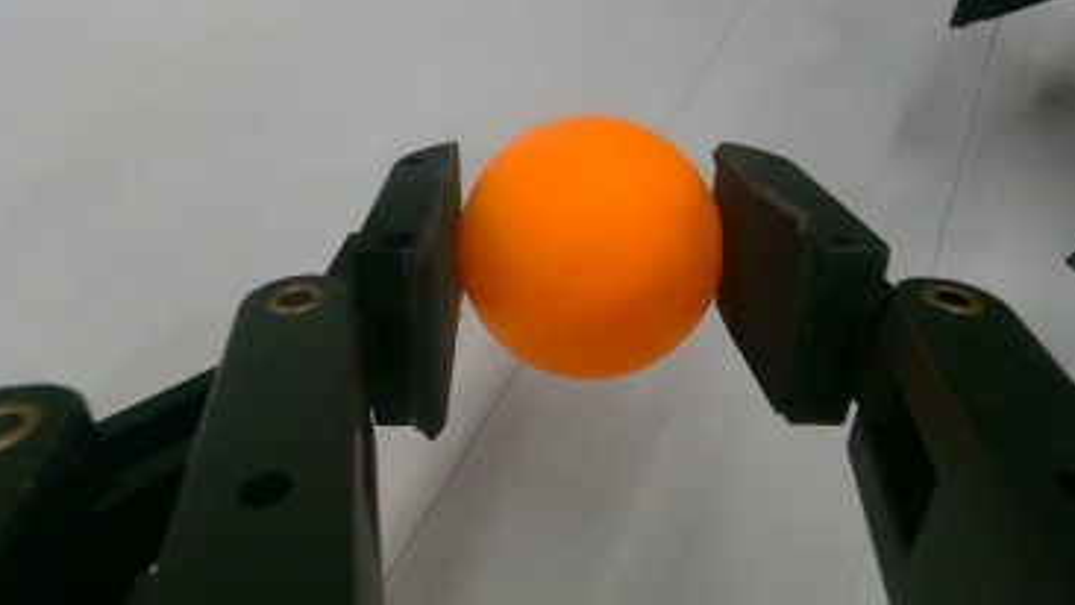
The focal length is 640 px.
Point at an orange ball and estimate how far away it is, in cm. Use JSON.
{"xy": [591, 242], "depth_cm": 8.1}
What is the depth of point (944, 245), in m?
0.201
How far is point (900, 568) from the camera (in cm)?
6.7
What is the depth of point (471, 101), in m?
0.188
